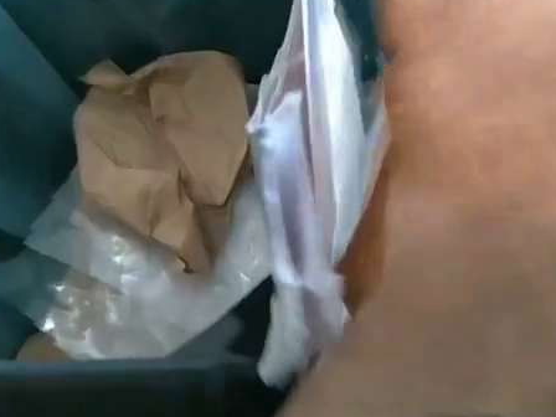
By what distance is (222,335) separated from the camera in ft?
0.21

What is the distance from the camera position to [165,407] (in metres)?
0.04

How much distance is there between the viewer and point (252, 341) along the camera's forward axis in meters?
0.06

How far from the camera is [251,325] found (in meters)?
0.07

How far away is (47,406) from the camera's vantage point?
0.04 metres

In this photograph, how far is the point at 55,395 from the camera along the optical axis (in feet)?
0.11

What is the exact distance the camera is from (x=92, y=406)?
0.04m

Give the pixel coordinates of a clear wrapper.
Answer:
[310, 196]
